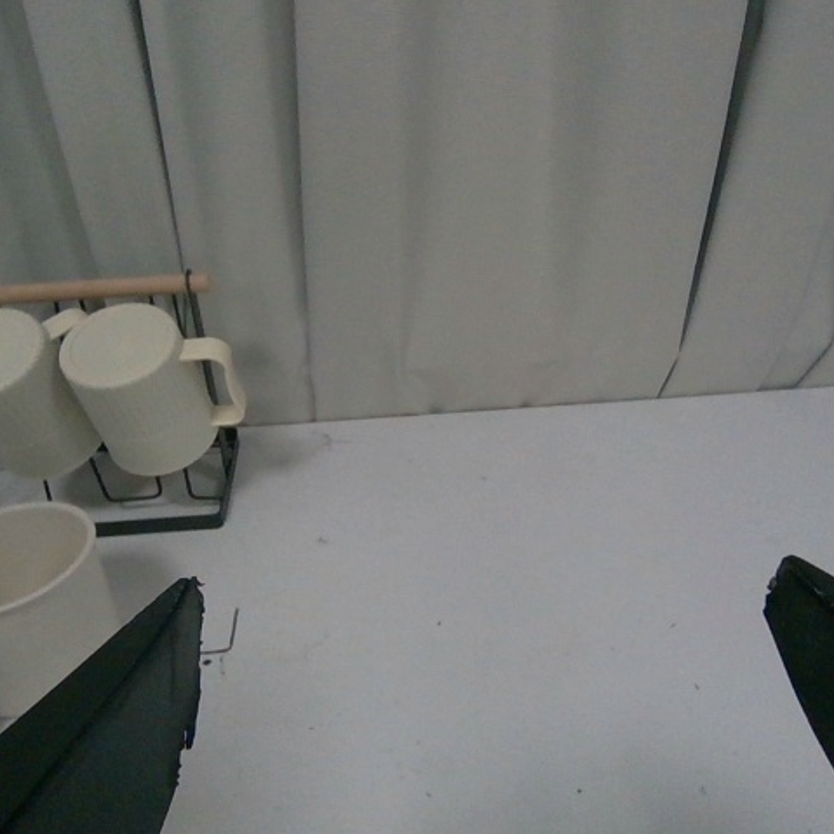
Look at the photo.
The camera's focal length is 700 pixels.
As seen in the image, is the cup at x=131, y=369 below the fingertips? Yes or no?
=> No.
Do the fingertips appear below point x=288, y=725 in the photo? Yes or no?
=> No.
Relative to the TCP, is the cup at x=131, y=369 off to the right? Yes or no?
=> No
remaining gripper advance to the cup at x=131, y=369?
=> Around 31.2 centimeters to go.
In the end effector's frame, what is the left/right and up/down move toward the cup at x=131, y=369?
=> You'd move 17.6 centimeters to the left and 11.5 centimeters down.
